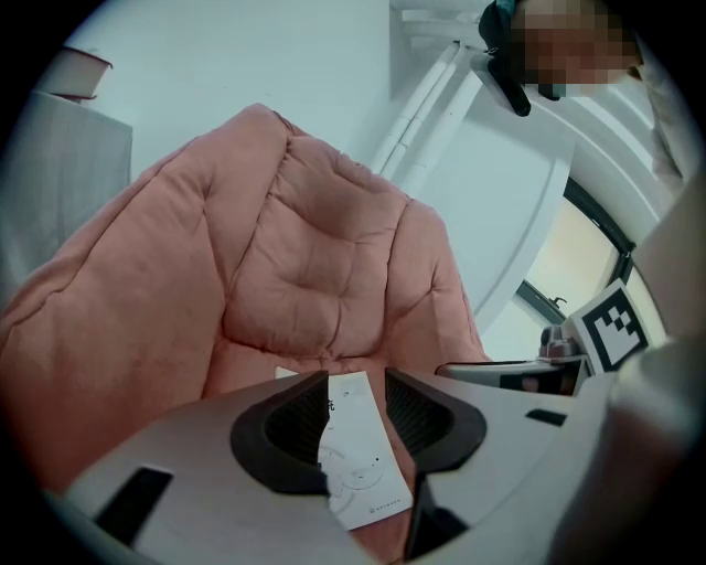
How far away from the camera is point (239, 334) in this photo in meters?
0.240

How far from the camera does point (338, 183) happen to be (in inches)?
13.77

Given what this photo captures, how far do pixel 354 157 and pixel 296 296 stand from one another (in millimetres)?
923

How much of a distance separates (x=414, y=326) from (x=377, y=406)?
0.183 meters

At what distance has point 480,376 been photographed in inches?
4.18

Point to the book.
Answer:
(359, 465)

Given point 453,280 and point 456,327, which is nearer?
point 456,327

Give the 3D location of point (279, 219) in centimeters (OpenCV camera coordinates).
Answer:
(-15.4, -13.0, 30.8)

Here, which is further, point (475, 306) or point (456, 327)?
point (475, 306)

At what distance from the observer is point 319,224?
0.366 m

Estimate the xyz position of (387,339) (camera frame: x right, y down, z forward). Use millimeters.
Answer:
(79, 138, 391)

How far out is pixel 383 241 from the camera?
0.442 metres

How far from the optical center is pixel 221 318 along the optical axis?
22.3 cm

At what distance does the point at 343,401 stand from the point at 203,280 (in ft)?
0.954

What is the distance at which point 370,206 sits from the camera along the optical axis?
15.66 inches

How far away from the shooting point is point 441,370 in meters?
0.137

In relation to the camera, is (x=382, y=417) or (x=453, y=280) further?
(x=453, y=280)

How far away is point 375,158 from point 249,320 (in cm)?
77.5
